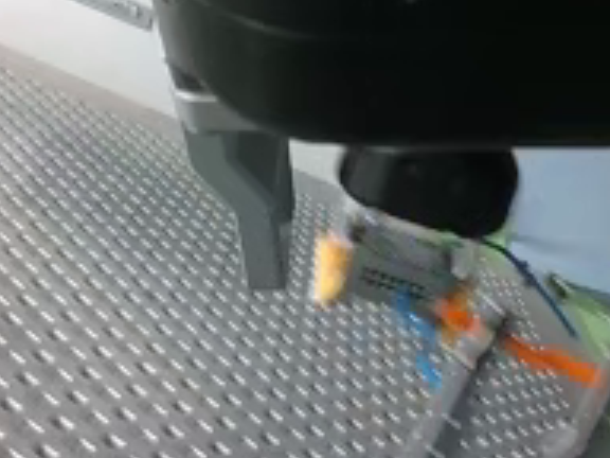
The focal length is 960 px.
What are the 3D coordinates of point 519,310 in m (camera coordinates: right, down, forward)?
(0.163, 0.062, 0.725)

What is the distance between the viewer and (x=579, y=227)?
967 millimetres

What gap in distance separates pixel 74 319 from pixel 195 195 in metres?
0.221

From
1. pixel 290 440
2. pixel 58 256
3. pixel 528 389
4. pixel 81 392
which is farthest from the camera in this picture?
pixel 528 389

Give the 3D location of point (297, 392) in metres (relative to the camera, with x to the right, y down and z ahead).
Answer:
(-0.004, 0.079, 0.472)

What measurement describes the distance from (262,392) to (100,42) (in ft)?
2.921

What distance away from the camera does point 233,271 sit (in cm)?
56.9

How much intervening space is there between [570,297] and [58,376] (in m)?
0.520

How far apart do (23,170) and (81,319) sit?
0.168 meters

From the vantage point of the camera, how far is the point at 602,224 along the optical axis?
99.5 centimetres

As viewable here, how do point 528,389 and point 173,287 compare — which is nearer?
point 173,287

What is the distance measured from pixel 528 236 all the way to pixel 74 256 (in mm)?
521

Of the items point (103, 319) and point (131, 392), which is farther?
point (103, 319)

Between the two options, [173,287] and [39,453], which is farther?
[173,287]

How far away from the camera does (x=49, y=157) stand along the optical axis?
61.9 centimetres

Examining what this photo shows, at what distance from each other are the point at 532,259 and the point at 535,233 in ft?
0.218

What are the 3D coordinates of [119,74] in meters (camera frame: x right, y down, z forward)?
(-0.237, -0.198, 1.260)

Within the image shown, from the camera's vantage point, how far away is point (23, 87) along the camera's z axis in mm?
721

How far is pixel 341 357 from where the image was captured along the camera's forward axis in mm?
523

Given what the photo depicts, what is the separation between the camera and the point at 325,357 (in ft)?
1.691

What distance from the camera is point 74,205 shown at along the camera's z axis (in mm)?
567

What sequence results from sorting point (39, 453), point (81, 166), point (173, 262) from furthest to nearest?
1. point (81, 166)
2. point (173, 262)
3. point (39, 453)

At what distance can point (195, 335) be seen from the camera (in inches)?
18.93
